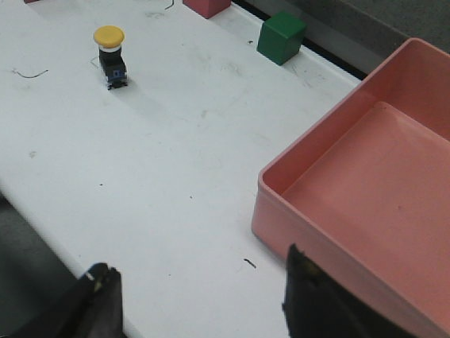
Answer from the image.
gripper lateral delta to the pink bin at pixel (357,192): 19 cm to the right.
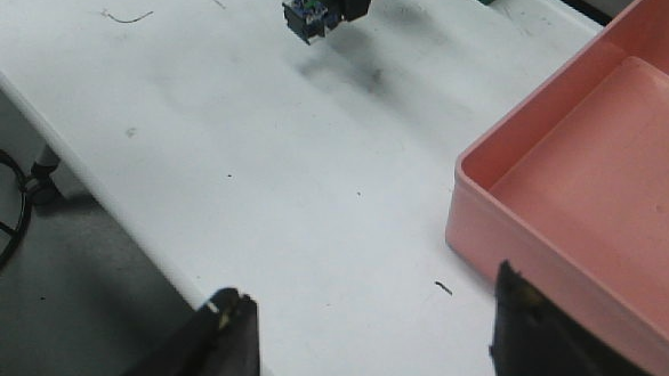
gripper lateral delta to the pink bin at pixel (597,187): 19 cm to the right.
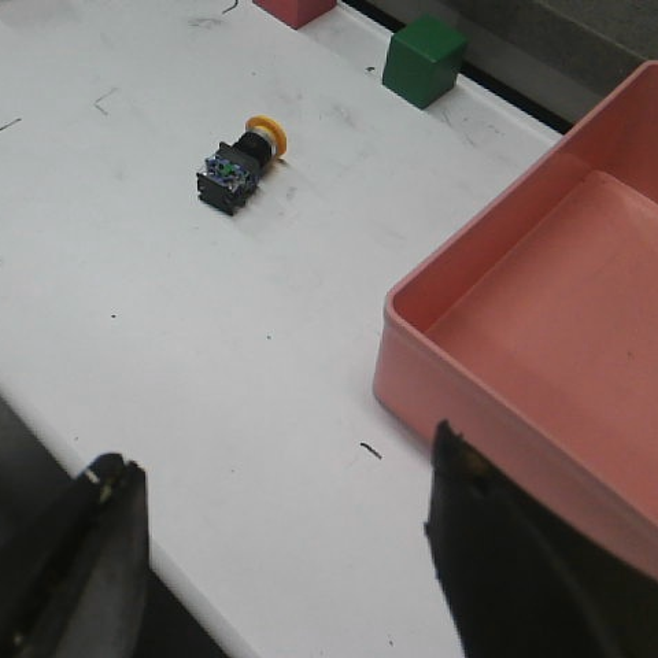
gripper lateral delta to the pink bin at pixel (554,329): 19 cm to the right.
